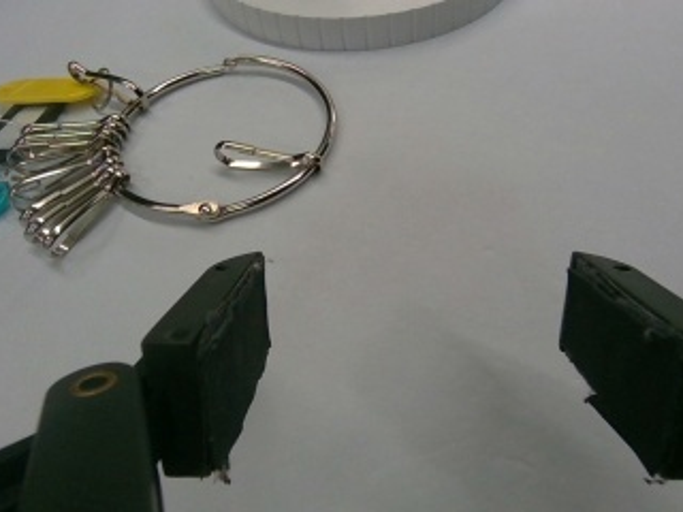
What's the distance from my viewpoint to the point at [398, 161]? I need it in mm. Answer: 170
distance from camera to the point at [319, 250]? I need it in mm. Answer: 153
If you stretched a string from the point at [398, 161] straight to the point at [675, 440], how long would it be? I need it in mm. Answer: 127
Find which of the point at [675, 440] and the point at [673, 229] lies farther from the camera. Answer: point at [673, 229]
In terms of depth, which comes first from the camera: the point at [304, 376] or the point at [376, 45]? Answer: point at [304, 376]
